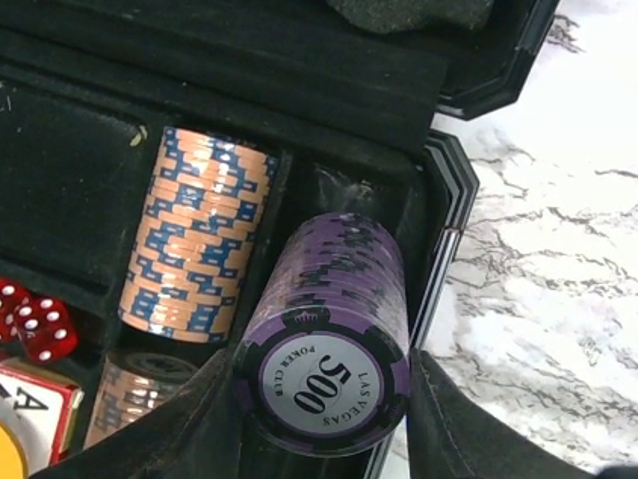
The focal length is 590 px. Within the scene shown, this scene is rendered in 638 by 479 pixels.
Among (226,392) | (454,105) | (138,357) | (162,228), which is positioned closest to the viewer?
(226,392)

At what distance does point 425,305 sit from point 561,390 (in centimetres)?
8.7

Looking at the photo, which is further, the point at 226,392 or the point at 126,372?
the point at 126,372

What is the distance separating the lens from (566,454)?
0.227 m

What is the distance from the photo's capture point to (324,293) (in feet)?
0.423

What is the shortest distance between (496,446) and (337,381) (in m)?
0.049

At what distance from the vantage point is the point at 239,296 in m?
0.214

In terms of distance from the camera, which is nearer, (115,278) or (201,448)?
(201,448)

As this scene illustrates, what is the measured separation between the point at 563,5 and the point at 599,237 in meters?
0.089

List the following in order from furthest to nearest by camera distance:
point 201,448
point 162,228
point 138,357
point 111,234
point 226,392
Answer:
point 111,234 > point 138,357 > point 162,228 > point 226,392 > point 201,448

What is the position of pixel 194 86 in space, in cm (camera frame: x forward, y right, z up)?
(19.9, -4.0, 4.9)

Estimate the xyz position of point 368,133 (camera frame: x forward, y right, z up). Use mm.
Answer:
(186, 15, 32)

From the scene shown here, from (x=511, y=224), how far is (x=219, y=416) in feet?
0.527

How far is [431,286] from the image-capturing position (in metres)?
0.182

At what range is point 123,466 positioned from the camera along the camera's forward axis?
0.074 m

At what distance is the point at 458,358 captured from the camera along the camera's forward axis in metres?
0.231

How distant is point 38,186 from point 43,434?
0.316 feet

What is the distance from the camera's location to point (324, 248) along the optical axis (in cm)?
15.8

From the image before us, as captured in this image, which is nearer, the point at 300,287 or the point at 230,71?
the point at 300,287

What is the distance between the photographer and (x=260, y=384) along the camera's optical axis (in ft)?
0.414

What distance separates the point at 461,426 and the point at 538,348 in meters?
0.153

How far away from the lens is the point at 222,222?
7.76 inches

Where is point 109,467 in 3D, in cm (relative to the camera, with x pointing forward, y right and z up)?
(7.4, -2.6, -2.9)
